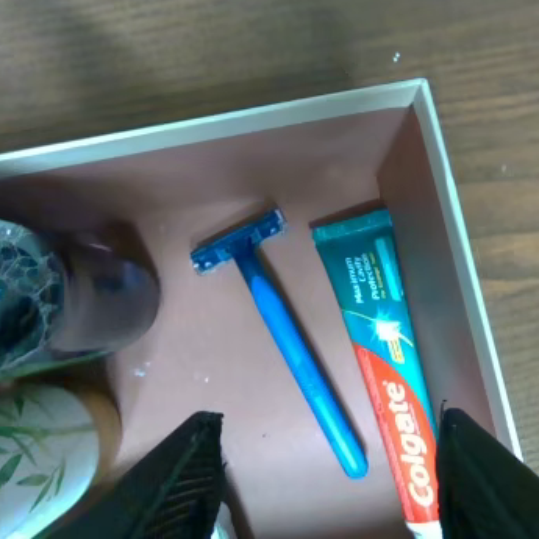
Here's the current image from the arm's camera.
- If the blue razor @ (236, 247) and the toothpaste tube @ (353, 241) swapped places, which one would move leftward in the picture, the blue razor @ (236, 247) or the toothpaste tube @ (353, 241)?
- the toothpaste tube
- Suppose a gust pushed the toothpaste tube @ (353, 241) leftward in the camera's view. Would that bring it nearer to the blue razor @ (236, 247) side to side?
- yes
